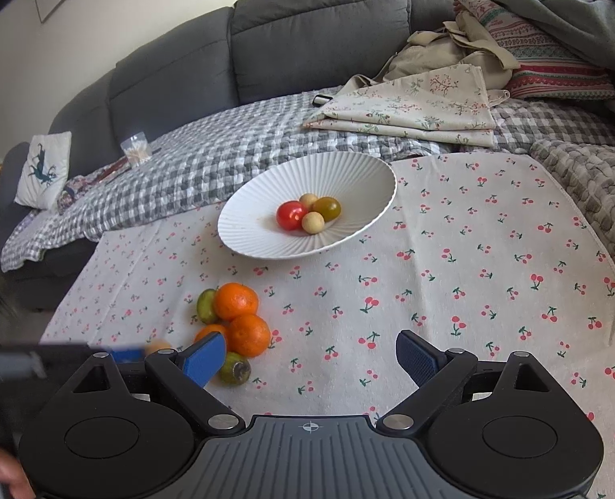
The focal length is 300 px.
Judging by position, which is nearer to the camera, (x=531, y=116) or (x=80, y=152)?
(x=531, y=116)

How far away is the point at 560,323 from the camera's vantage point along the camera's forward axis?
168mm

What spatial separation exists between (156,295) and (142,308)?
0.026 metres

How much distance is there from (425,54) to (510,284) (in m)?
0.572

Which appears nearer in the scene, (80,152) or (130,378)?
(130,378)

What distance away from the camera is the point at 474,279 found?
0.236 m

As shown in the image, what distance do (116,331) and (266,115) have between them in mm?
573

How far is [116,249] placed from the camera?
49.7 centimetres

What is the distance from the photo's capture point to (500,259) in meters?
0.238

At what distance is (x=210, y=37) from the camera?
0.810m

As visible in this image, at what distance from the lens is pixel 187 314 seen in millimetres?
307

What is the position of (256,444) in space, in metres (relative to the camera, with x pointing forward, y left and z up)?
(0.049, 0.010, -0.038)

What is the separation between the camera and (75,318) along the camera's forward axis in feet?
1.207

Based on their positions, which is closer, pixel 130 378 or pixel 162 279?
pixel 130 378

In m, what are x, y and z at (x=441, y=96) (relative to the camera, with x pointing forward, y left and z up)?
(0.452, -0.239, 0.280)

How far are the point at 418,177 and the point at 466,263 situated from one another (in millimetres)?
154

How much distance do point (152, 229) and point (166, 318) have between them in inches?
10.03

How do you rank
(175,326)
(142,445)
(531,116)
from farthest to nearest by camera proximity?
1. (531,116)
2. (175,326)
3. (142,445)

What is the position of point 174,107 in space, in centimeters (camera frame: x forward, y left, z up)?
(90.3, 47.3, 50.9)

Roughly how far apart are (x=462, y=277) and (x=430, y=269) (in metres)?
0.031

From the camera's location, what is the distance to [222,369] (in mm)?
219

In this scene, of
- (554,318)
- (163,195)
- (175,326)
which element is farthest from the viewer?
(163,195)

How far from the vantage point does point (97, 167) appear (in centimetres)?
104.6
